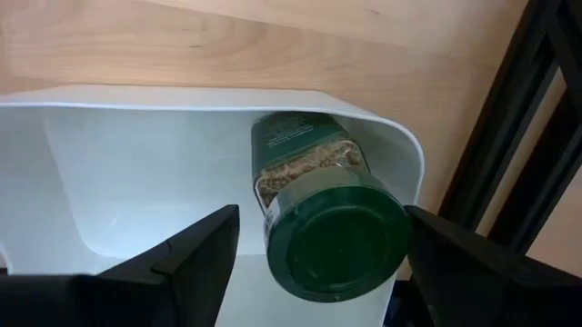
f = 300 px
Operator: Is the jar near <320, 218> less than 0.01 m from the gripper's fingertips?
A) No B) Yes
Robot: A
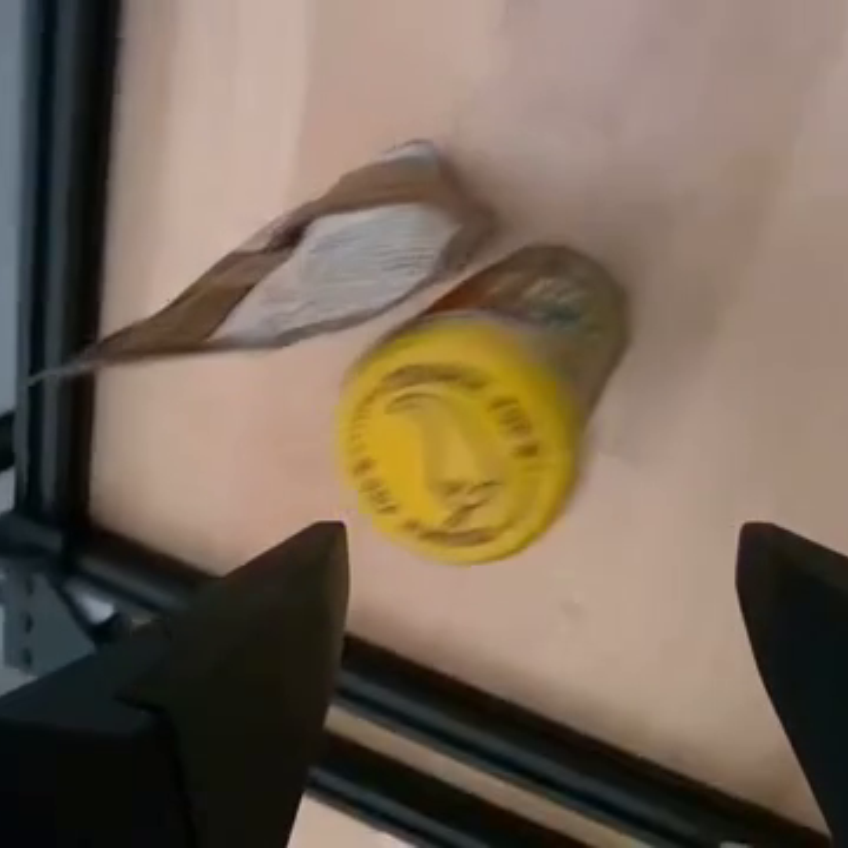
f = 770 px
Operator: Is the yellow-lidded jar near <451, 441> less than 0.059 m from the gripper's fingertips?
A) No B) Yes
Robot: B
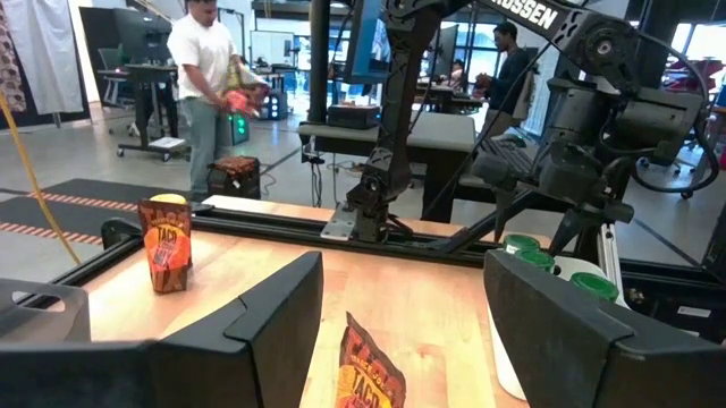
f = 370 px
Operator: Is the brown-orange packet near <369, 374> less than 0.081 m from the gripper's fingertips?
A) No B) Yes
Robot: A
